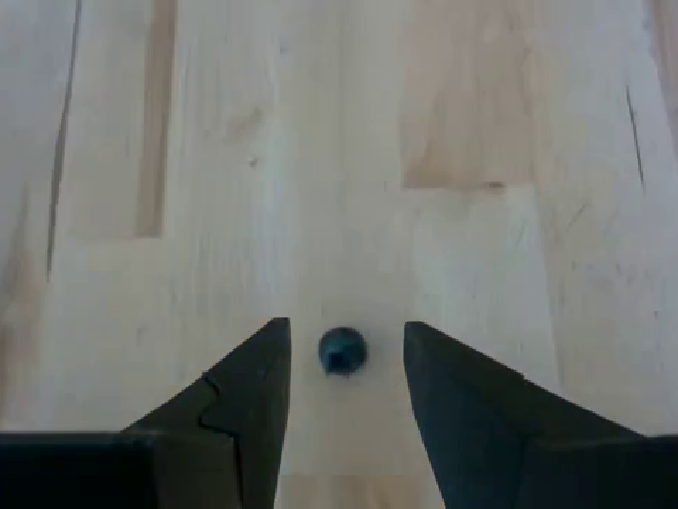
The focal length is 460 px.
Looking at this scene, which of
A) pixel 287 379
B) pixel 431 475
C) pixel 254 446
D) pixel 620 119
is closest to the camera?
pixel 254 446

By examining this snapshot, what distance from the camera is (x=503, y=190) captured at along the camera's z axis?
16.0cm

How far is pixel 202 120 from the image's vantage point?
17.3cm

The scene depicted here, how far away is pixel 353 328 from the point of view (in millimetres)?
144

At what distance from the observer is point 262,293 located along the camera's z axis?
6.13 inches

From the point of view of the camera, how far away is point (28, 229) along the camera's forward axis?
0.545ft

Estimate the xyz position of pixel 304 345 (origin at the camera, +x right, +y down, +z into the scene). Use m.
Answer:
(-0.012, 0.030, 0.151)

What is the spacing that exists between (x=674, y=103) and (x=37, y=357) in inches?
9.40

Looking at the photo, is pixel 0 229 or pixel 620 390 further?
pixel 0 229

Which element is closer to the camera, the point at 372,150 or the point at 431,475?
the point at 431,475

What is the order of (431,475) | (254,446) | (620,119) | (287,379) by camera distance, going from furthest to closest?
(620,119) > (431,475) > (287,379) > (254,446)

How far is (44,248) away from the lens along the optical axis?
0.164 meters

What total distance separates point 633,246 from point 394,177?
0.080 meters

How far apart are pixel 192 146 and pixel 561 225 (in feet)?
0.438

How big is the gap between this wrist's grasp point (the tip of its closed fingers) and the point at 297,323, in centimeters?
4.6

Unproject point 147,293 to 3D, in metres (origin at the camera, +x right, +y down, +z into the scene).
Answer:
(-0.068, 0.014, 0.158)

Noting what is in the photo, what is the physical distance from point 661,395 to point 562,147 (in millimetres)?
84

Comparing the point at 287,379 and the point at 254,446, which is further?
the point at 287,379

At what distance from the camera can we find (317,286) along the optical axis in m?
0.155

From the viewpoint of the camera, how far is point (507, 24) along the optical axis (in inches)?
6.91

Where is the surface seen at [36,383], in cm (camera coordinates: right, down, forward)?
(-10.6, 4.5, 15.2)

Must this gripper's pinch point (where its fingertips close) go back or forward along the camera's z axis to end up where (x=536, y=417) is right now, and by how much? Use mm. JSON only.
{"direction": "back", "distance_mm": 46}

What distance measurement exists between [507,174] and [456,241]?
0.097 feet

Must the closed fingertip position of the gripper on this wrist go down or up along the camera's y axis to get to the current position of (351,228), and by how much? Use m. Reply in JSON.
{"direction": "up", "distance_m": 0.029}

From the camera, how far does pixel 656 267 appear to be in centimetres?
15.1

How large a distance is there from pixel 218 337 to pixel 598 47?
0.557 feet

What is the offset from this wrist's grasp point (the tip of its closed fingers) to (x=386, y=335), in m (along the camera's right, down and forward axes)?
(0.013, 0.006, 0.040)
